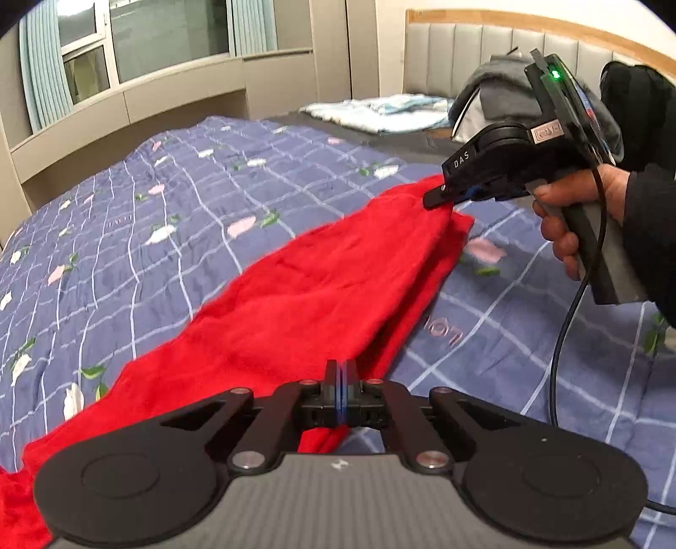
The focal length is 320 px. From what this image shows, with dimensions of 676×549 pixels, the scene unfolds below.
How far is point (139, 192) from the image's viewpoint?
0.585m

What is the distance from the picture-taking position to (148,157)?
0.809 metres

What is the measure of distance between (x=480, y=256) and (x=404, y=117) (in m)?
0.868

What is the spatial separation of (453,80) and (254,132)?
43.65 inches

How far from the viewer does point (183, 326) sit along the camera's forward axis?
26.6 centimetres

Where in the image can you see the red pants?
[304,296]

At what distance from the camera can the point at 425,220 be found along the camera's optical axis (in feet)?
0.898

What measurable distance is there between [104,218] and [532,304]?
72.1 centimetres

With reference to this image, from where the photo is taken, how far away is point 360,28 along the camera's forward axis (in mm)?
1548

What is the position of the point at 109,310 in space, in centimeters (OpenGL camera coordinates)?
(-26.6, -1.9, -28.9)

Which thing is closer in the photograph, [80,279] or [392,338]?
[392,338]

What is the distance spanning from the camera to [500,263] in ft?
0.930

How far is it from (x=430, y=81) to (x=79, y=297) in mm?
1730

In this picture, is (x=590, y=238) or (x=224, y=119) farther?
(x=224, y=119)

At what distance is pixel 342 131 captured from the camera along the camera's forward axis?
2.828ft

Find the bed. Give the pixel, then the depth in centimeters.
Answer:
(148, 262), 35.2 centimeters

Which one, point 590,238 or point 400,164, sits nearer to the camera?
point 590,238

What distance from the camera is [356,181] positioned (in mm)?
454

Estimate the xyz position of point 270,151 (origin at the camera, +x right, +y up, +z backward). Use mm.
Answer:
(-151, 306, -616)
